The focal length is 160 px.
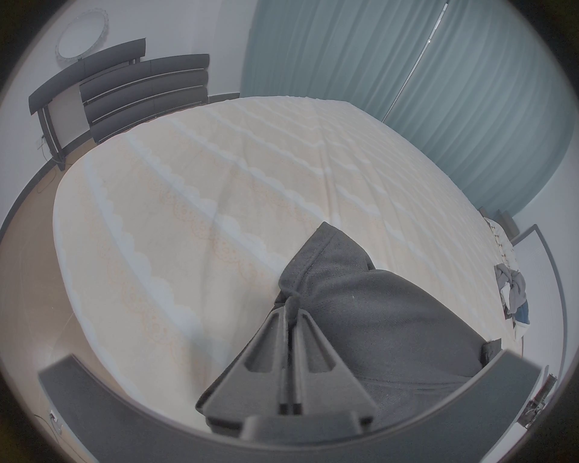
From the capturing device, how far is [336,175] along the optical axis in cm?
22.9

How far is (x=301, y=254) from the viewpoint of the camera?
0.446 feet

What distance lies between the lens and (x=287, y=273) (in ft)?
0.40

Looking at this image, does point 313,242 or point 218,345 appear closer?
point 218,345

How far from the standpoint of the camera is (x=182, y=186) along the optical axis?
14.4 centimetres

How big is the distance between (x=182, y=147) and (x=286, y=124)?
0.23 meters

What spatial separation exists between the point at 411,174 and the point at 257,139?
0.44 m

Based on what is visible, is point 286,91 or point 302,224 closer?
point 302,224

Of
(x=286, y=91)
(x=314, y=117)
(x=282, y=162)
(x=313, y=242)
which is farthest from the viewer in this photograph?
(x=286, y=91)

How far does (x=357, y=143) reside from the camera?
0.36 meters

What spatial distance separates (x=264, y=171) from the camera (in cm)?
19.0

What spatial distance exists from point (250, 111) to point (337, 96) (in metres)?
1.35

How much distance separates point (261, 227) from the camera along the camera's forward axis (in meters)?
0.14

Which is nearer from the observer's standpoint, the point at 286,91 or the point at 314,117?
the point at 314,117

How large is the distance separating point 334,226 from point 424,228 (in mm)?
216

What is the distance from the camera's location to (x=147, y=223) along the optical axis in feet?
0.37

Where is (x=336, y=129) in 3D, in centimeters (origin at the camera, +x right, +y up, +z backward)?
(13.1, 28.3, -37.5)

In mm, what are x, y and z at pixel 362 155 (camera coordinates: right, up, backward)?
(168, 175, -315)

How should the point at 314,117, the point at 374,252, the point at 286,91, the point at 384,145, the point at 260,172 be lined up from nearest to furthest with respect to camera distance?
1. the point at 374,252
2. the point at 260,172
3. the point at 314,117
4. the point at 384,145
5. the point at 286,91

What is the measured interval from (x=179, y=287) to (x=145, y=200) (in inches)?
3.95

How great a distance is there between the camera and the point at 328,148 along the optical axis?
280mm

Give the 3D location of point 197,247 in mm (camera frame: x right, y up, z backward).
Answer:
(-74, -13, -116)

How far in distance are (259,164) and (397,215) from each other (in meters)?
0.23
